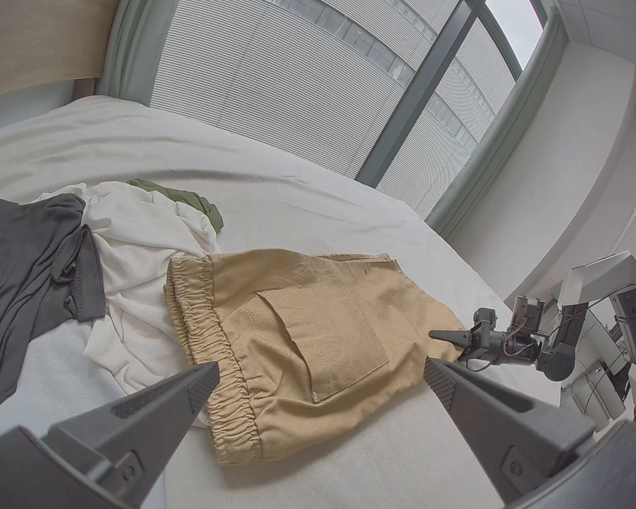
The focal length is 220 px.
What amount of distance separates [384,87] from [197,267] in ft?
4.91

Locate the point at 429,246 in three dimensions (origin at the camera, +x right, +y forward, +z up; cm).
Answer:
(47.8, 88.4, 3.5)

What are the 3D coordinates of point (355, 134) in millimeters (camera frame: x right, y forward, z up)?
(233, 1263, 753)

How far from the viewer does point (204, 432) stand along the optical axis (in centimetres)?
12.9

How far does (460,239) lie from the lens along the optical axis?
1857mm

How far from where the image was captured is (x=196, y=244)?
0.727 feet

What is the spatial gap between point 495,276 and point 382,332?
1932 millimetres

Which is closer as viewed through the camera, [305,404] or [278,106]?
[305,404]

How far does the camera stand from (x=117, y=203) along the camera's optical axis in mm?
181

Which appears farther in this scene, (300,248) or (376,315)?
(300,248)

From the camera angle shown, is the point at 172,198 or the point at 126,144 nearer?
the point at 172,198

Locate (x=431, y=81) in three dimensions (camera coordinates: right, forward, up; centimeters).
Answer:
(69.2, 102.2, 104.8)

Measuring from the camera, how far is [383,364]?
21.2 centimetres

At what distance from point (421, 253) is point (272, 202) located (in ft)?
1.82

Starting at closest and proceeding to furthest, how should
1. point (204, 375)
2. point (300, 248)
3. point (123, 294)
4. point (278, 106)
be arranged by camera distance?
point (204, 375)
point (123, 294)
point (300, 248)
point (278, 106)

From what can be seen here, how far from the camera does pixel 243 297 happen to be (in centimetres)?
19.0

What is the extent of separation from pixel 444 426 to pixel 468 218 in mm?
2093

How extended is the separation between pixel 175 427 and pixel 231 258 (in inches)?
5.46

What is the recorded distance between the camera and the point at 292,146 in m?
1.18

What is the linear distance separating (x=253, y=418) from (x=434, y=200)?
195.8 cm

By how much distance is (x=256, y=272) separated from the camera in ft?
0.68

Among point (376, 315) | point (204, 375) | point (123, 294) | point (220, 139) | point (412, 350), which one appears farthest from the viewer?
point (220, 139)

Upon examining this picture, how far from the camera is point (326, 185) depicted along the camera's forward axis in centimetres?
83.1
